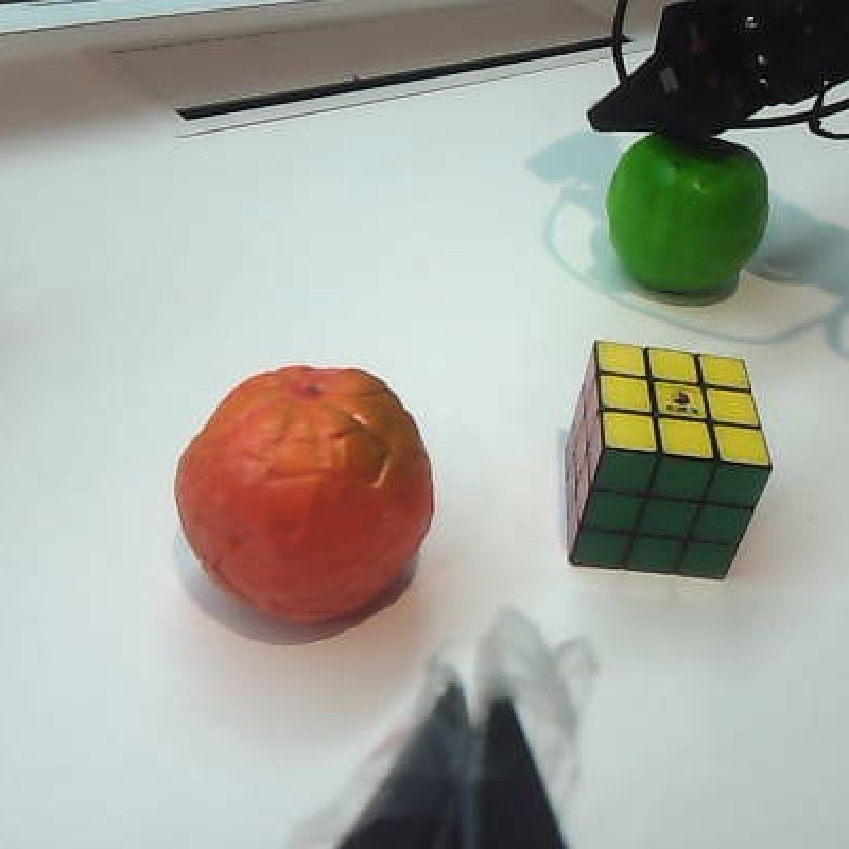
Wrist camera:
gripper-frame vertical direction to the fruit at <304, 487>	down
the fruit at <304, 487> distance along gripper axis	14 cm
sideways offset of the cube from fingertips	right: 4 cm
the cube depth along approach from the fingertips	19 cm
